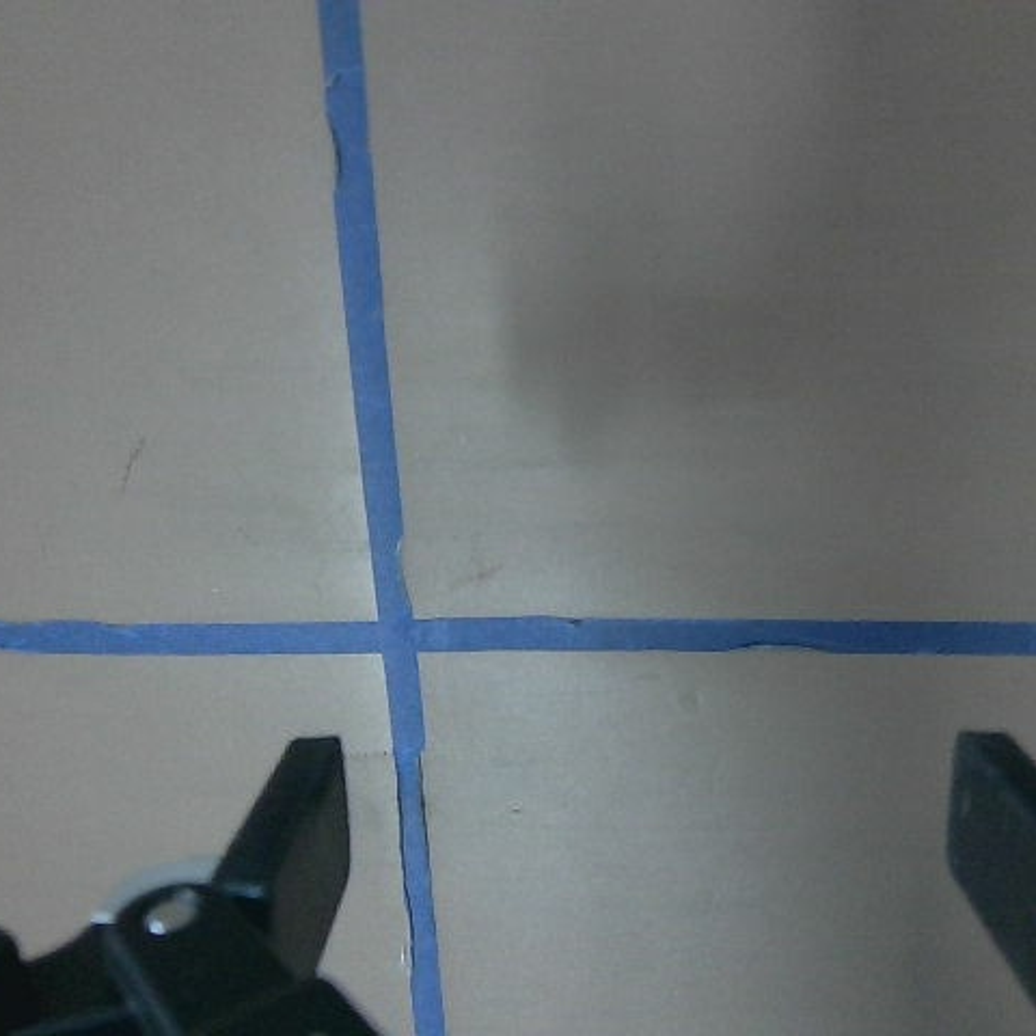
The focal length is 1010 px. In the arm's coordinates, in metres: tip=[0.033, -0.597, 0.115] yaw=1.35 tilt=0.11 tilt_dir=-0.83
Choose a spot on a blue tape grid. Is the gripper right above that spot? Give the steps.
Blue tape grid: pixel (396, 637)
Where the gripper would land: (654, 529)
Gap right in the picture ≈ -0.074 m
Gap up in the picture ≈ -0.033 m
Picture right, in the arm's axes = (cos(yaw), sin(yaw)) = (cos(1.35), sin(1.35)) = (0.219, 0.976)
Picture up, in the arm's axes = (-sin(yaw), cos(yaw)) = (-0.976, 0.219)
Move = gap right × picture right + gap up × picture up = -0.074 × (0.219, 0.976) + (-0.033) × (-0.976, 0.219) = (0.016, -0.079) m
Target = tip + move = (0.033, -0.597) + (0.016, -0.079) = (0.049, -0.676) m
Length of the move = √(0.016² + (-0.079)²) = 0.081 m
Lined up (within 0.02 m)? 0.081 ≥ 0.02, so no
